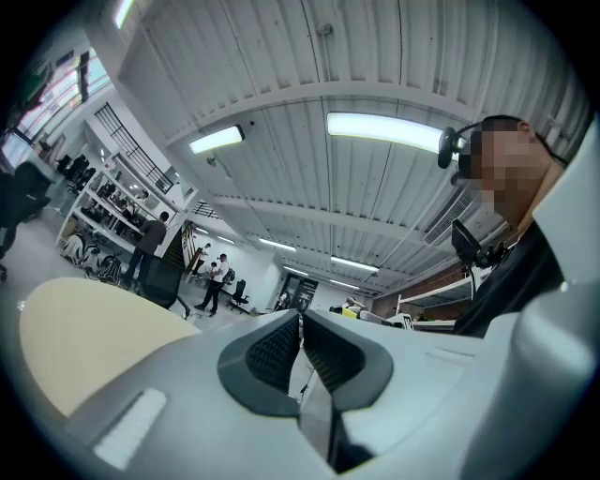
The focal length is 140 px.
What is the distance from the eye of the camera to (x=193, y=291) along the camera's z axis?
404.7cm

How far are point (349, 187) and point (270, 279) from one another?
430.0cm

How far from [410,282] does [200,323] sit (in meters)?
5.230

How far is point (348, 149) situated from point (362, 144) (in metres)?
0.172

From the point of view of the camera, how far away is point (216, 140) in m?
1.422

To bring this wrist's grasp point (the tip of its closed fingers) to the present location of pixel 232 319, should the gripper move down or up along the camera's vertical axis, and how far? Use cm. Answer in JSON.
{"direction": "down", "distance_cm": 237.3}

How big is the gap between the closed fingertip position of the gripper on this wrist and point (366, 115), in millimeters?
1276

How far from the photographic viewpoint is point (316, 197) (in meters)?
2.346

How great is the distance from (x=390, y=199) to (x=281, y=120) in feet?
5.727

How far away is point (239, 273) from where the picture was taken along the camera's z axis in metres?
4.975

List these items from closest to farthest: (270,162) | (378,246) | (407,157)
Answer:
(407,157)
(270,162)
(378,246)

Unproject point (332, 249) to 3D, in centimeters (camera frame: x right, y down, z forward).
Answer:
(91.9, 29.4, 397.1)

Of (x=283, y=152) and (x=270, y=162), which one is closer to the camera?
(x=283, y=152)

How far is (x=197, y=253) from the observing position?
510.0cm

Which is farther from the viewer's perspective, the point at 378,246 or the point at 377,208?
the point at 378,246

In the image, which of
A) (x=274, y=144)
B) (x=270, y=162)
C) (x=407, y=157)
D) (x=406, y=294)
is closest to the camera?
(x=407, y=157)

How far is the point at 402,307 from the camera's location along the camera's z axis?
99.86 inches

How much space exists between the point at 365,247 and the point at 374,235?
609 millimetres

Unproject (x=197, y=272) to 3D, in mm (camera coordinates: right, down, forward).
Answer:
(-4220, 1349, 4988)

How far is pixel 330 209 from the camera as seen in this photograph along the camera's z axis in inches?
97.10

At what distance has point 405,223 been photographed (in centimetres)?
201.6

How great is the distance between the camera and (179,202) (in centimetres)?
566.6

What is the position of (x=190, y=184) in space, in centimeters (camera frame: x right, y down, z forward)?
(-280.0, -142.2, 295.7)

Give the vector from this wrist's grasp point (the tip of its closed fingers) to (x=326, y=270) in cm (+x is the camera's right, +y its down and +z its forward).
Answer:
(99.9, 112.2, 513.1)

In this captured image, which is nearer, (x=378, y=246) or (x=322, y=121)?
(x=322, y=121)

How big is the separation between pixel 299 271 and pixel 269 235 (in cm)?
169.2

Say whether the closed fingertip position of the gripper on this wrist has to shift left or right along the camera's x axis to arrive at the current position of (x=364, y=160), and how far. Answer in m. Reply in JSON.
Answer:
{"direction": "right", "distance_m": 0.745}
